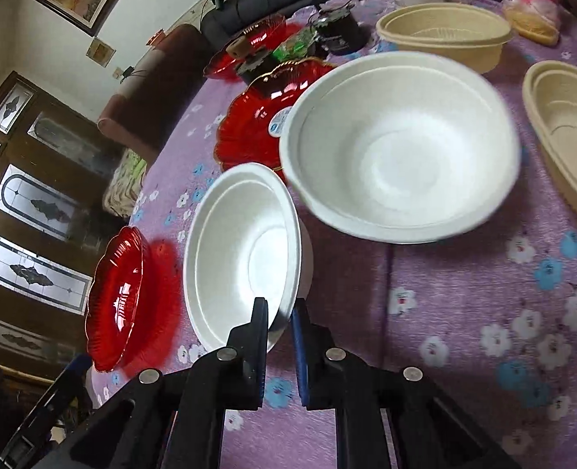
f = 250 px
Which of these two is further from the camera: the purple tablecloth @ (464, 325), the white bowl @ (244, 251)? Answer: The white bowl.
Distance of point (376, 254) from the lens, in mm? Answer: Approximately 157 mm.
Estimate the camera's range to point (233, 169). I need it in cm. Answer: Approximately 16.5 cm.
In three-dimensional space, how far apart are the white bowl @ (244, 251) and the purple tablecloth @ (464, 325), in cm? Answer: Approximately 16.0 cm.
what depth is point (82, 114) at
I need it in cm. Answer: Approximately 213.0 cm.
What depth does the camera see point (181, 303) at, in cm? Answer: Approximately 24.3 cm.
